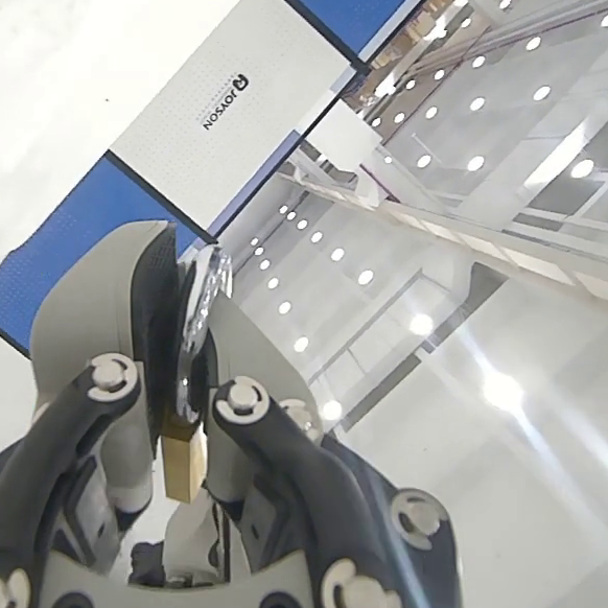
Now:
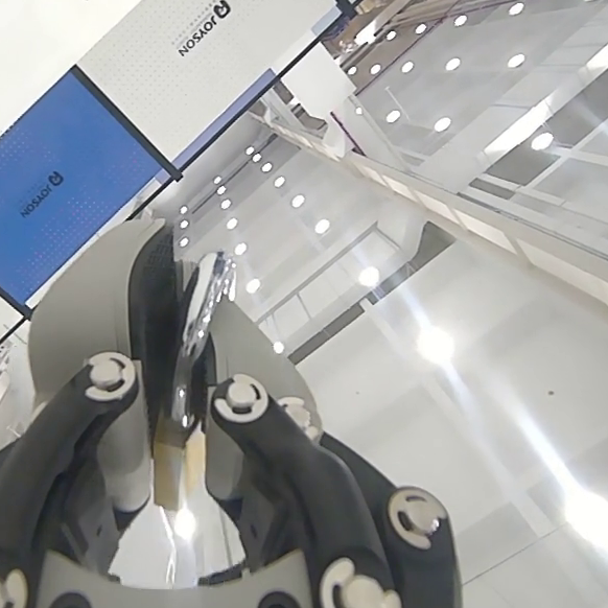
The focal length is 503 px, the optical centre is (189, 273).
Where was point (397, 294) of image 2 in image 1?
[453, 339]
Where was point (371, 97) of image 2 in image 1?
[399, 145]
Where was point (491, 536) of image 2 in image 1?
[594, 599]
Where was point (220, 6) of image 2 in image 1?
[239, 80]
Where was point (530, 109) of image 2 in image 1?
[564, 138]
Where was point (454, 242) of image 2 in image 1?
[507, 281]
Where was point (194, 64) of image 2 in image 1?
[219, 135]
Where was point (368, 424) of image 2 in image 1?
[441, 482]
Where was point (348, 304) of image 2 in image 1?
[403, 355]
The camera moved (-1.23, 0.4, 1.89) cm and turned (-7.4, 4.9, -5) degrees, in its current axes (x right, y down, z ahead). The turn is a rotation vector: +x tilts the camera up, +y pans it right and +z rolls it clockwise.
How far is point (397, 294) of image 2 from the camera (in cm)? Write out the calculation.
Same point in image 1: (453, 339)
Lens distortion: small
Without the rotation = (453, 339) rotated by (7.4, -4.9, 5) degrees = (394, 292)
Disparity in x = 394 - 397 = -3 px, too small to triangulate
Depth ≈ 743.9 cm
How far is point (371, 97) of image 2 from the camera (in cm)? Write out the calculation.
Same point in image 1: (399, 145)
Lens distortion: small
Without the rotation = (399, 145) rotated by (7.4, -4.9, 5) degrees = (370, 96)
Disparity in x = 370 - 371 = -1 px, too small to triangulate
Depth ≈ 823.6 cm
